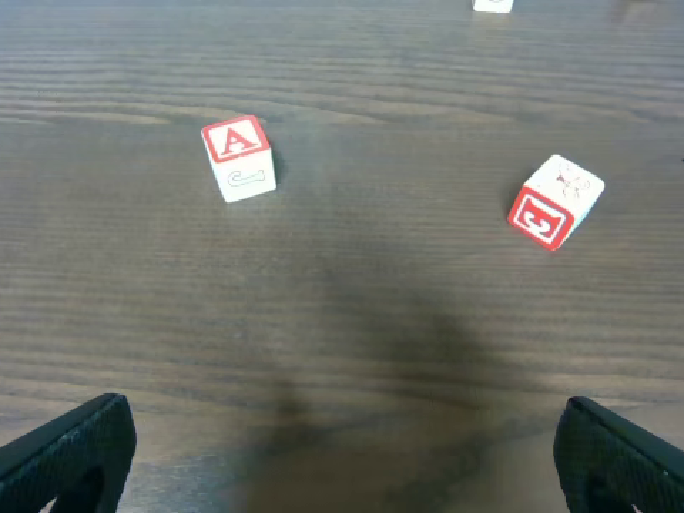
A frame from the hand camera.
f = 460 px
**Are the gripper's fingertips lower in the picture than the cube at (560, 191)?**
Yes.

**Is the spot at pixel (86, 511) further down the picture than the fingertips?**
Yes.

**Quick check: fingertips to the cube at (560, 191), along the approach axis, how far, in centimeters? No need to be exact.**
Approximately 14 cm.

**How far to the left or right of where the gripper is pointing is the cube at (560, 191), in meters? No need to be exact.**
Right 0.11 m.

